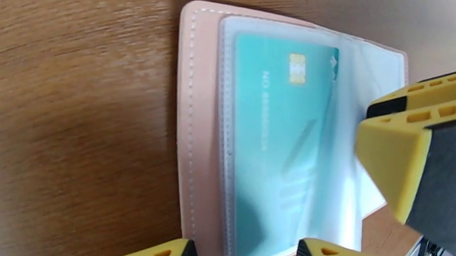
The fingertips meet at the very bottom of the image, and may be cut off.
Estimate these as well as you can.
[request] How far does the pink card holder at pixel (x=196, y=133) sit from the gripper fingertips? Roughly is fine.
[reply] 5 cm
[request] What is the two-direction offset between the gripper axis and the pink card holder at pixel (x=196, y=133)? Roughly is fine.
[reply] left: 2 cm; up: 4 cm
